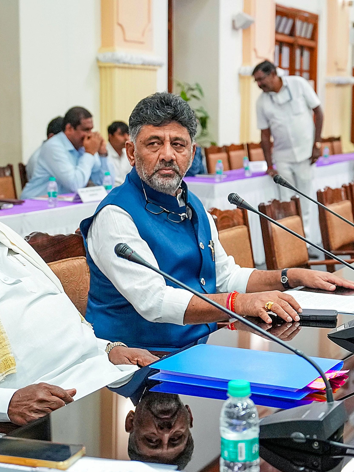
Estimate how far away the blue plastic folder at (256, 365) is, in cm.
139.0
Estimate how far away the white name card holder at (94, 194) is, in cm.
425.0
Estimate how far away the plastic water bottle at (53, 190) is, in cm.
409.4
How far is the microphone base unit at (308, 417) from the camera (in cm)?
106.4
